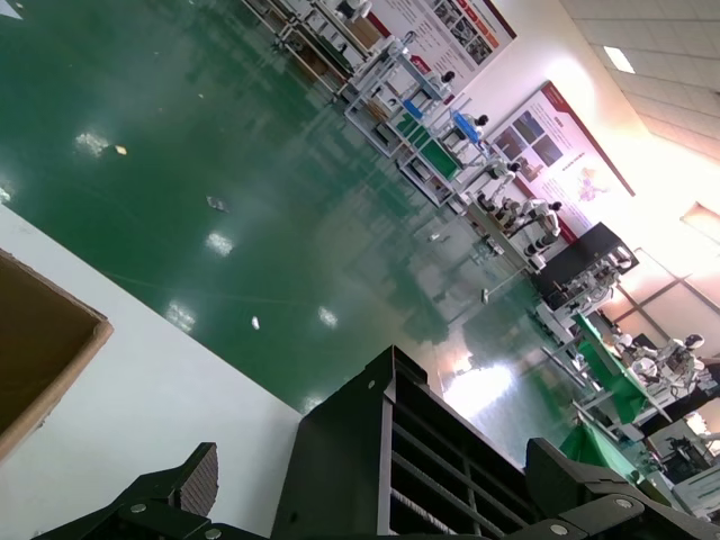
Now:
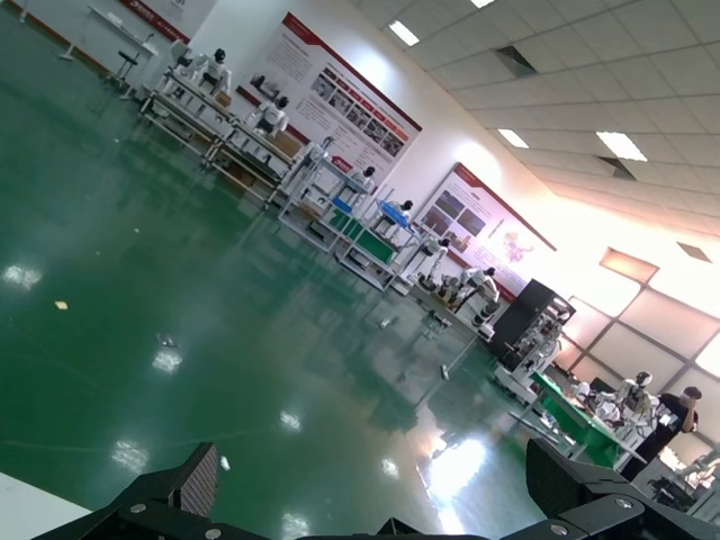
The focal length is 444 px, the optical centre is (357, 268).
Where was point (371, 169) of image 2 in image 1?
[451, 74]
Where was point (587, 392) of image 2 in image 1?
[629, 343]
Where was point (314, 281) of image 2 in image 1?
[371, 185]
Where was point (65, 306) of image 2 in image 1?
[124, 152]
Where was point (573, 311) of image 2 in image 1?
[636, 262]
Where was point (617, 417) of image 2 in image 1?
[653, 374]
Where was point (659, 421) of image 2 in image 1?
[698, 385]
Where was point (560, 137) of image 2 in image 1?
[677, 63]
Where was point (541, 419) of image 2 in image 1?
[573, 361]
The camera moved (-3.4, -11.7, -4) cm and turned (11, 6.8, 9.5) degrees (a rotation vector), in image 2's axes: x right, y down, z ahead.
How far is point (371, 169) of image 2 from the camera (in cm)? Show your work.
Match in image 1: (451, 74)
Lens distortion: small
Corrected for the turn = (451, 74) rotated by (-11, -6.8, -9.5) degrees = (369, 163)
Disparity in y = 163 − 169 = -6 px, too small to triangulate
Depth by eye ≈ 785.4 cm
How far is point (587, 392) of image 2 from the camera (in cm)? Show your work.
Match in image 1: (629, 343)
Lens distortion: small
Corrected for the turn = (629, 343) rotated by (-11, -6.8, -9.5) degrees = (586, 385)
Disparity in y = 385 − 392 = -7 px, too small to triangulate
Depth by eye ≈ 612.6 cm
